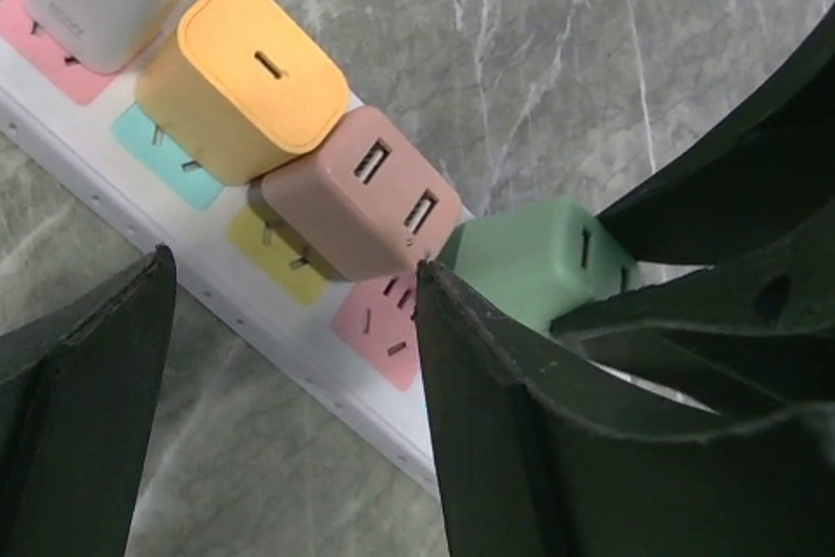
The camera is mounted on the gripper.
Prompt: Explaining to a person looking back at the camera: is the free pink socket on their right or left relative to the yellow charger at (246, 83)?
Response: left

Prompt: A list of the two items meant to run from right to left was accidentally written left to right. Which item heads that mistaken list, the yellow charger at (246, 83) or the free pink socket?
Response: the yellow charger

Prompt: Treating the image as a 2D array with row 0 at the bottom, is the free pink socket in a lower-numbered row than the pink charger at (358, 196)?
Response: yes

